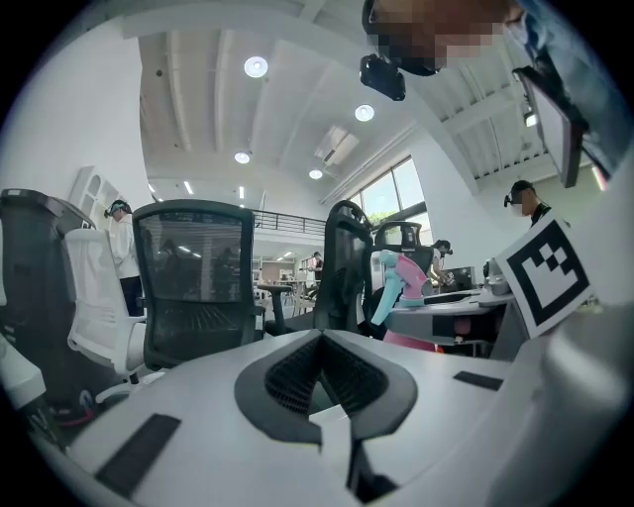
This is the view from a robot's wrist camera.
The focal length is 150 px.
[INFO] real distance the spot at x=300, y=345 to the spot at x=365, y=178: 5.0 m.
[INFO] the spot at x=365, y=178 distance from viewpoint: 4.2 m.
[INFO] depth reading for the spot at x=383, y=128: 3.3 m.
